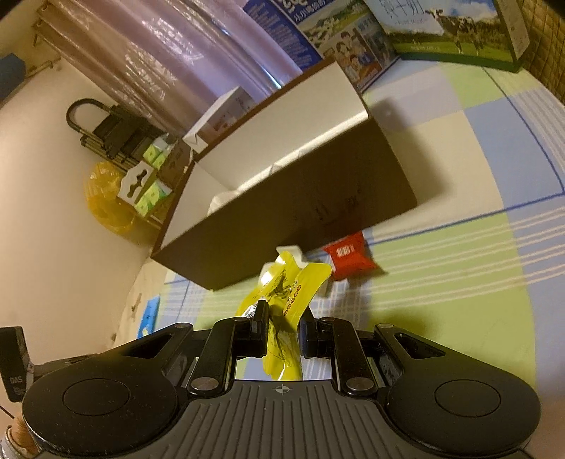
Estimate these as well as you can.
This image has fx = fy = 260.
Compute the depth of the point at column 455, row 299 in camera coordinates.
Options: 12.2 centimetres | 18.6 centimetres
18.6 centimetres

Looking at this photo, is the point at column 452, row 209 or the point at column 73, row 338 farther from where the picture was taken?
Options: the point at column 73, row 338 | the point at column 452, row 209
the point at column 73, row 338

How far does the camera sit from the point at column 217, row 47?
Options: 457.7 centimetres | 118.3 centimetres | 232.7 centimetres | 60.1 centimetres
118.3 centimetres

